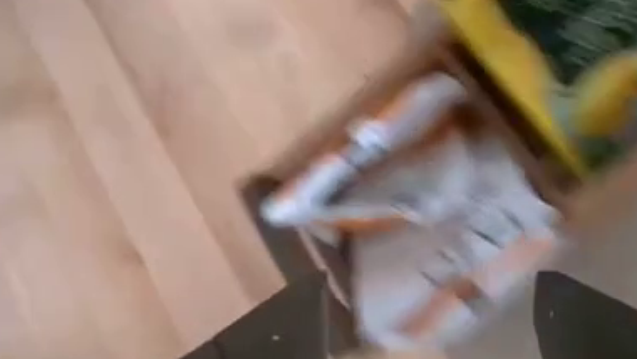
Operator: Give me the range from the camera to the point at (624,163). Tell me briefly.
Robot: The camera is separated from the point at (624,163) by 5.7in.
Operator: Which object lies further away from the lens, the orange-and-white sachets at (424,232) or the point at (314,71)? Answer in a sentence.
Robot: Checking the orange-and-white sachets at (424,232) against the point at (314,71), the farther from the camera turns out to be the point at (314,71).
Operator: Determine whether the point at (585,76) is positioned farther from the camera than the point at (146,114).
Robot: No
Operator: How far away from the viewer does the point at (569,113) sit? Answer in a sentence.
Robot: In this image, the depth of the point at (569,113) is roughly 6.2in.
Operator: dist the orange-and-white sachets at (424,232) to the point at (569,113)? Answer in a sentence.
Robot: A string stretched from the orange-and-white sachets at (424,232) to the point at (569,113) would measure 2.3in.
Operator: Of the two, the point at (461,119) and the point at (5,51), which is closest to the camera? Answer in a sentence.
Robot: In the comparison between the point at (461,119) and the point at (5,51), the closer to the camera is the point at (461,119).
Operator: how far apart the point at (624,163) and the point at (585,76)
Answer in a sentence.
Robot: A straight line from the point at (624,163) to the point at (585,76) would be 1.1in long.
